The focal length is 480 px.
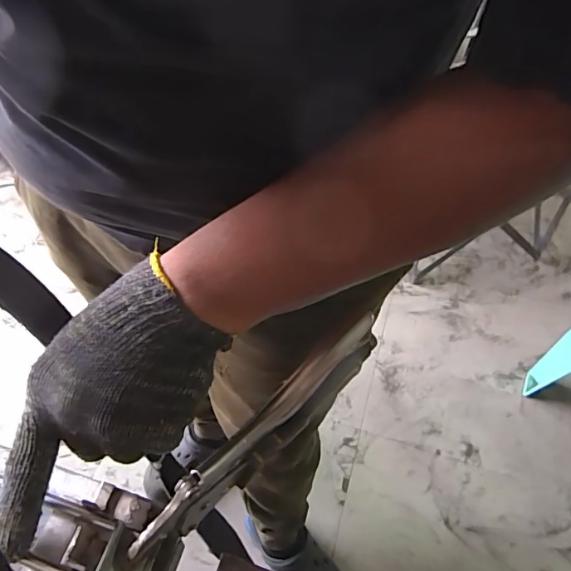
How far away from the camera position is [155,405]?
25.4 centimetres

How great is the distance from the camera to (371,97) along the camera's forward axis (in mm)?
281

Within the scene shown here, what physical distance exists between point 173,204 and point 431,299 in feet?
4.405

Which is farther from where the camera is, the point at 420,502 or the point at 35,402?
the point at 420,502

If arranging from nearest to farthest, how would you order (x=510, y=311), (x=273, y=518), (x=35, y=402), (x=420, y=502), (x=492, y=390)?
(x=35, y=402), (x=273, y=518), (x=420, y=502), (x=492, y=390), (x=510, y=311)

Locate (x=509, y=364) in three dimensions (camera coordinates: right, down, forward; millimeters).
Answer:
(599, 231, 1418)

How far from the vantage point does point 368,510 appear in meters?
1.115

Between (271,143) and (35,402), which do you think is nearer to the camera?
(35,402)

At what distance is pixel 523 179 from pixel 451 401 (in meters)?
1.156

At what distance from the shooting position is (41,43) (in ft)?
0.815

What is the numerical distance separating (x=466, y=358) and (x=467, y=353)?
0.020 meters

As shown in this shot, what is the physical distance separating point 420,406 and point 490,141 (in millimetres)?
1131

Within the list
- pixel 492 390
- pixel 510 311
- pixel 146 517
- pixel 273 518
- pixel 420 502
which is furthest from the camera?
pixel 510 311

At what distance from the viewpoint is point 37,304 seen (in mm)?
309

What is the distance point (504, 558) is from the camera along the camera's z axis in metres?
1.049

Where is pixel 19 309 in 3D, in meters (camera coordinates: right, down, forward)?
(-0.182, 0.017, 0.302)

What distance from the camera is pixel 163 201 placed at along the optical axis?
31.0 cm

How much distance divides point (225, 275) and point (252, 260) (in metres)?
0.018

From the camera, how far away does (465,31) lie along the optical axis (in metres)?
0.265

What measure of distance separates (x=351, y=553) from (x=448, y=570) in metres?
0.206

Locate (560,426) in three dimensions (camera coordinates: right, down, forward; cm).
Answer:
(68.1, 36.9, 131.1)

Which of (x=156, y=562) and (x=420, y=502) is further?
(x=420, y=502)

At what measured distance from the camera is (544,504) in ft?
3.814
